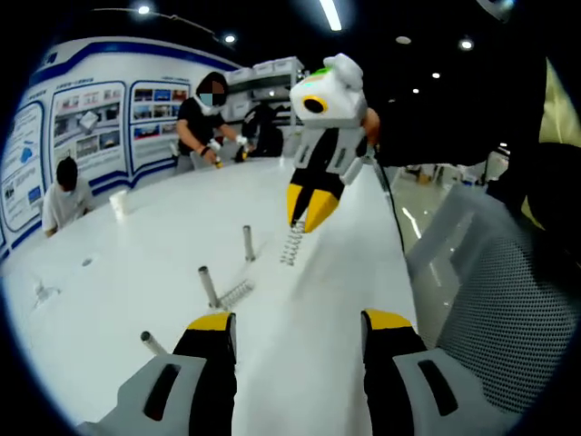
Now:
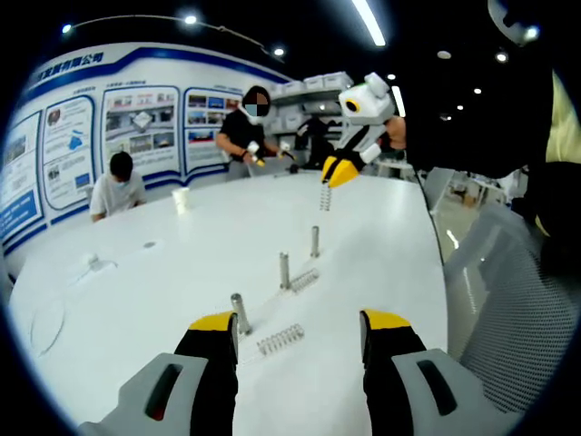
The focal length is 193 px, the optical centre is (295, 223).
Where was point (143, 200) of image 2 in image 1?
[91, 207]
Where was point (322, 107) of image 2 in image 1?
[272, 93]
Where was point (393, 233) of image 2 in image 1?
[346, 222]
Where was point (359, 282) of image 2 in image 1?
[306, 289]
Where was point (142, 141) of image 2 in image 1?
[89, 143]
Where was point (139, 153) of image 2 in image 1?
[85, 157]
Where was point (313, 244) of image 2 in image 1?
[247, 246]
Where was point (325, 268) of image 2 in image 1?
[264, 274]
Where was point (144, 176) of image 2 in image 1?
[91, 181]
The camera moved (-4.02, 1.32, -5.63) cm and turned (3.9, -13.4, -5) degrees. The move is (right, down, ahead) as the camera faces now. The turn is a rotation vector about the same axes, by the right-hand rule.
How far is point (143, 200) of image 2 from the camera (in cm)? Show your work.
Same point in image 1: (91, 207)
Lens distortion: too large to triangulate
Depth ≈ 127.7 cm
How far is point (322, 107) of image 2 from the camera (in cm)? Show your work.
Same point in image 1: (272, 93)
Lens distortion: too large to triangulate
Depth ≈ 309.7 cm
